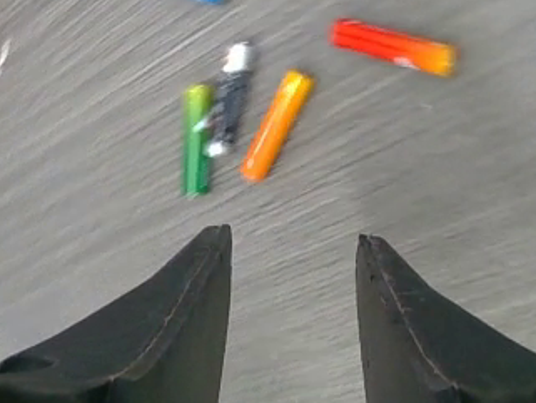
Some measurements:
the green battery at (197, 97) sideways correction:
38 mm to the left
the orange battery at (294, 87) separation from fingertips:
96 mm
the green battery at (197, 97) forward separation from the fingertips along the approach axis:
100 mm
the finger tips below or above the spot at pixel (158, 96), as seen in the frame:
below
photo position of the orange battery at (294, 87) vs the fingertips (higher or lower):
higher
